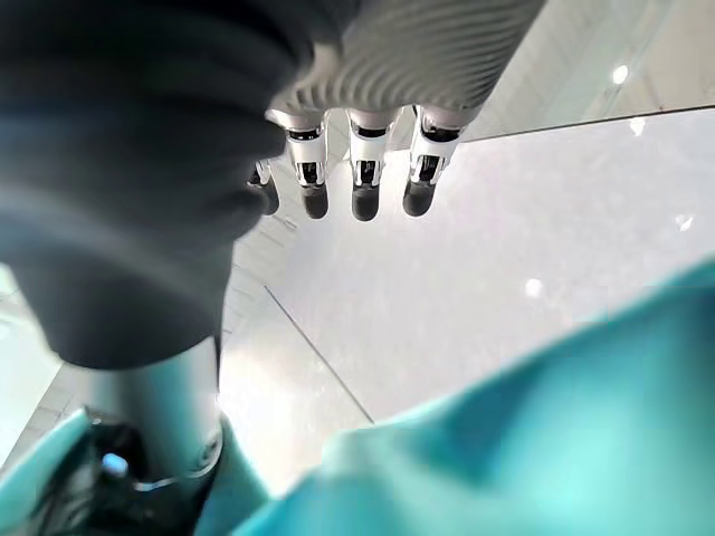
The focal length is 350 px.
Distance of the spot at (616, 192) from the lens?
around 50.9 centimeters
Is the spot at (399, 384) more in the foreground than the spot at (553, 484)? Answer yes or no.
no
What's the range from the camera to the spot at (340, 39)?
around 7.1 centimeters
For my depth test, please say which of the spot at (501, 279) and the spot at (255, 220) is the farther object.
the spot at (501, 279)
depth from camera for the spot at (591, 140)
around 57.8 centimeters
